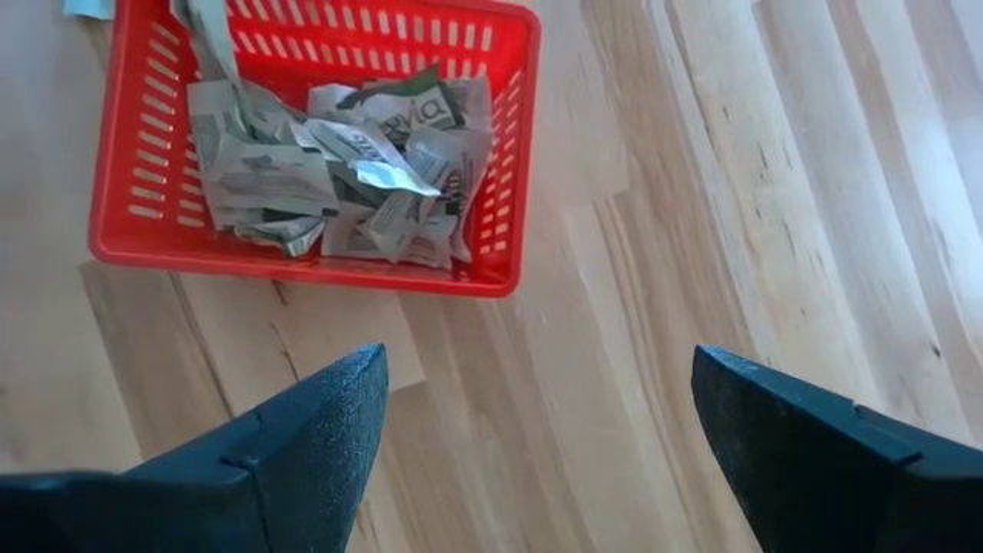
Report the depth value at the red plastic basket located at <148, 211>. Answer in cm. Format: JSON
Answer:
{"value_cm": 19.1}
